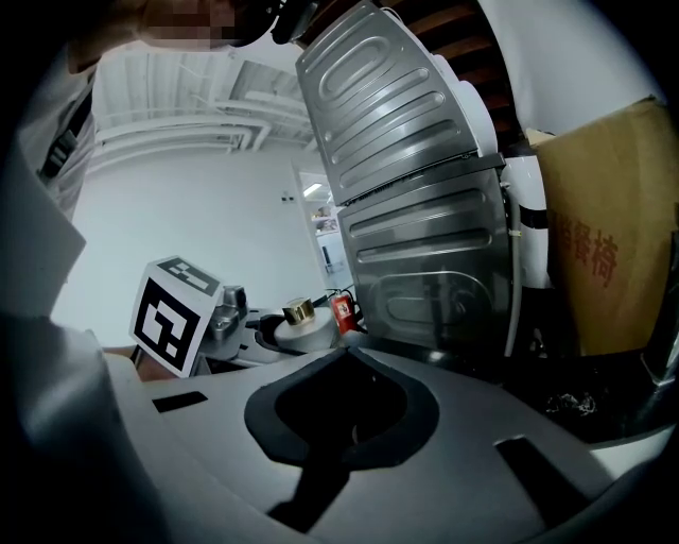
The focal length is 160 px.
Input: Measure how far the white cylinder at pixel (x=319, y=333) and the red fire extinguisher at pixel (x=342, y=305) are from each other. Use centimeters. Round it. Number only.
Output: 83
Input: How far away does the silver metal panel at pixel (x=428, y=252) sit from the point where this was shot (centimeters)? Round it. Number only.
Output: 40
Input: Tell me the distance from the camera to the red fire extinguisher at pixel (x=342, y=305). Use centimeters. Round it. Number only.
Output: 95
